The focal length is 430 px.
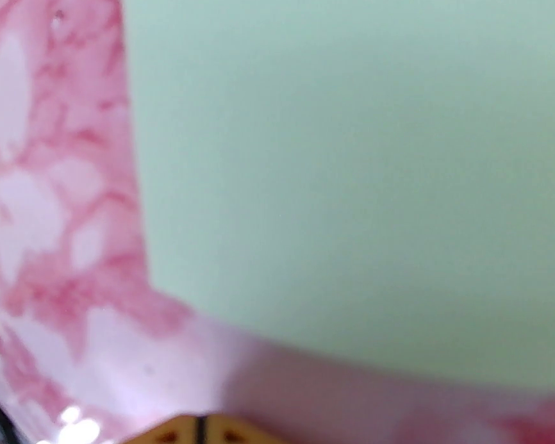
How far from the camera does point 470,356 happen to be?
5.8cm

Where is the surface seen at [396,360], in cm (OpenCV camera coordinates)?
(2.0, 2.2, 6.5)

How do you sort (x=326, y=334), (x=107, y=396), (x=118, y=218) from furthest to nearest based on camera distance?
1. (x=107, y=396)
2. (x=118, y=218)
3. (x=326, y=334)

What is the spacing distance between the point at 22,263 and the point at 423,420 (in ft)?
0.45

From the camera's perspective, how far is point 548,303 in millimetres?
49

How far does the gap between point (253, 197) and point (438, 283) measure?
0.108 feet

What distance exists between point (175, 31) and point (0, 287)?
14.5cm

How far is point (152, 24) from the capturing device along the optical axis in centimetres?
7.2

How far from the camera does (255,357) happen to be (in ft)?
0.27

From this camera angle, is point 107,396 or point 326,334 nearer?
point 326,334

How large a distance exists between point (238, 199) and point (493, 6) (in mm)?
52

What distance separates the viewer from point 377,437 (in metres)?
0.07

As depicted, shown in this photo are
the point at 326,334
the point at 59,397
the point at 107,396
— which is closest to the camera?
the point at 326,334

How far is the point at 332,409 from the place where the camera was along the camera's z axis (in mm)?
75

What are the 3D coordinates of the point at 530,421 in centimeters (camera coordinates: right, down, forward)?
(4.3, 3.1, 5.3)

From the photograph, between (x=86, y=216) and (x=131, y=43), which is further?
(x=86, y=216)

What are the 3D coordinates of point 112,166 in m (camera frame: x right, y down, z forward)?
(-0.036, -0.012, 0.090)

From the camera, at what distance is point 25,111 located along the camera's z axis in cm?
10.5

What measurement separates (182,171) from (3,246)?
107mm

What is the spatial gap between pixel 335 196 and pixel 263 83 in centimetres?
2.0

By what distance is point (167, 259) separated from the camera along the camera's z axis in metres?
0.09

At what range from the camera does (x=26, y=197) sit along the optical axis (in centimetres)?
11.7
